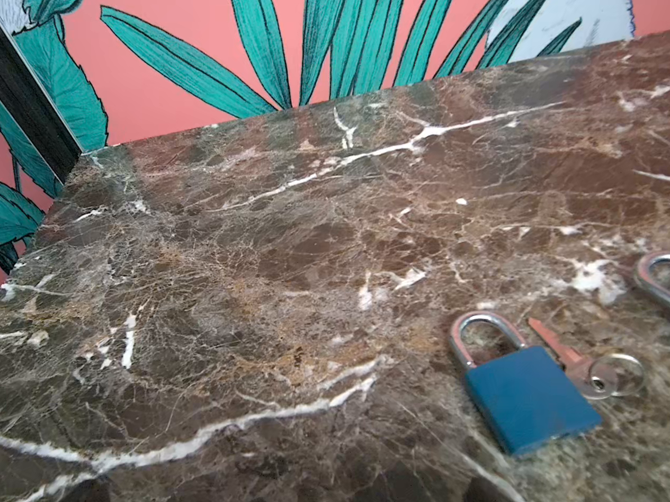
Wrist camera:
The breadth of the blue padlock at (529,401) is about 3.9 centimetres.
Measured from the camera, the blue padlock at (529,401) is 14.7 centimetres away.
